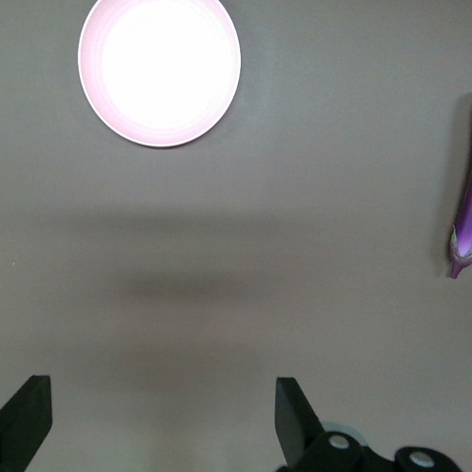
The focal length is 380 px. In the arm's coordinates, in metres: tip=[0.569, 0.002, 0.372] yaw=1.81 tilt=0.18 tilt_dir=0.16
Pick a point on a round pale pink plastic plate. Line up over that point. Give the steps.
Round pale pink plastic plate: at (160, 59)
Spot straight below the gripper: (185, 211)
Offset right in the picture ≈ -0.028 m
Offset up in the picture ≈ 0.195 m
Picture right, in the arm's axes = (cos(yaw), sin(yaw)) = (cos(1.81), sin(1.81)) = (-0.237, 0.972)
Picture up, in the arm's axes = (-sin(yaw), cos(yaw)) = (-0.972, -0.237)
Move = offset right × picture right + offset up × picture up = -0.028 × (-0.237, 0.972) + 0.195 × (-0.972, -0.237) = (-0.183, -0.073) m
Goal = tip + move = (0.569, 0.002) + (-0.183, -0.073) = (0.386, -0.071) m
Length of the move = √((-0.183)² + (-0.073)²) = 0.197 m
Lined up to begin with (within 0.02 m)? 0.197 ≥ 0.02, so no
